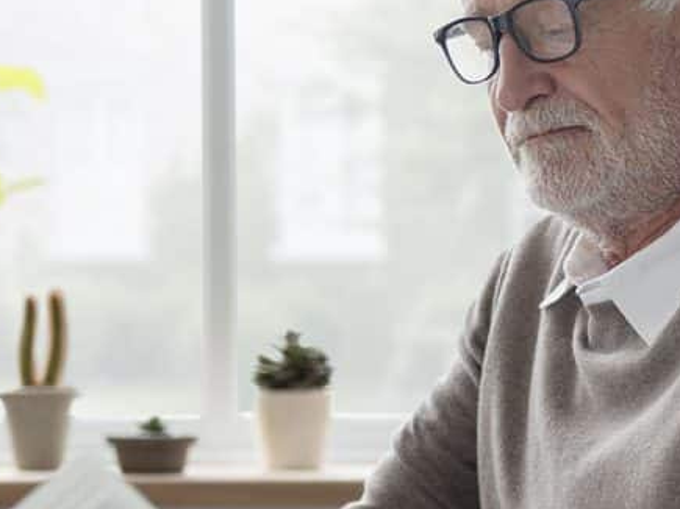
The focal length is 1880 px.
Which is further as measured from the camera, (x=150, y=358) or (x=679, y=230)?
(x=150, y=358)

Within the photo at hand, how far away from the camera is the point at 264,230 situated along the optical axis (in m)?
2.89

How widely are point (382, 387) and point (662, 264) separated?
1377 millimetres

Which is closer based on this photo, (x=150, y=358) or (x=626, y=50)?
(x=626, y=50)

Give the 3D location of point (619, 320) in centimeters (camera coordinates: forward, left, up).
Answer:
(159, -23, -6)

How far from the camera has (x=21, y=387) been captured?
8.75 feet

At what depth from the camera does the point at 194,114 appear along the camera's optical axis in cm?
289

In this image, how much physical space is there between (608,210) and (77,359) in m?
1.41

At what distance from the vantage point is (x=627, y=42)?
1557 mm

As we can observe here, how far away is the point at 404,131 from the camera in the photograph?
9.51 feet

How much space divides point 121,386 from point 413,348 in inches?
17.8

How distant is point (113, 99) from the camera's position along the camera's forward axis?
2.88m

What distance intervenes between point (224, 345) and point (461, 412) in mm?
1133

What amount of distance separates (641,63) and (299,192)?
136cm

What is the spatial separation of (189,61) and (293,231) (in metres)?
0.31

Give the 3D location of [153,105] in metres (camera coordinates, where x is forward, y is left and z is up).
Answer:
(2.89, 0.29, 0.23)

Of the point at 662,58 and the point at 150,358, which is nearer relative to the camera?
the point at 662,58

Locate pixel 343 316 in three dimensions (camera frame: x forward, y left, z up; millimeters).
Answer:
(2891, -4, -94)

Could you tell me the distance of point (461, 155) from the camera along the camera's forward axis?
2908mm

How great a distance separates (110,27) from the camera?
2884 mm

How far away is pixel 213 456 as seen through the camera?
2.83 metres
